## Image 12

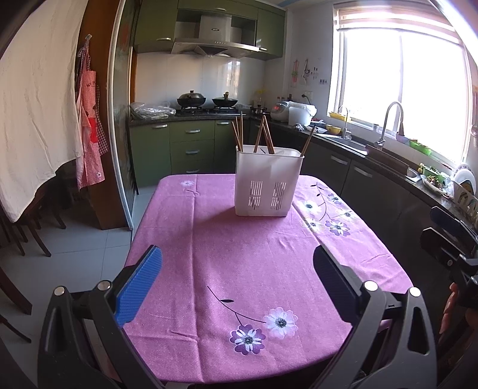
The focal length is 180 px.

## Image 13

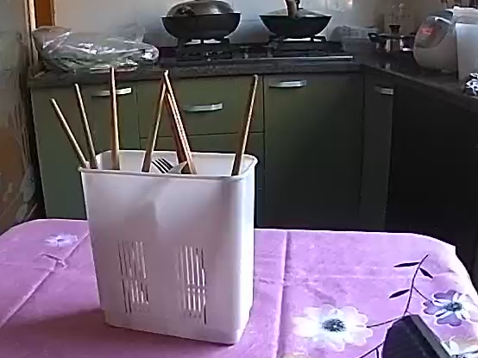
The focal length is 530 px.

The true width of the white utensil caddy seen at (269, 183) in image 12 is five inches.
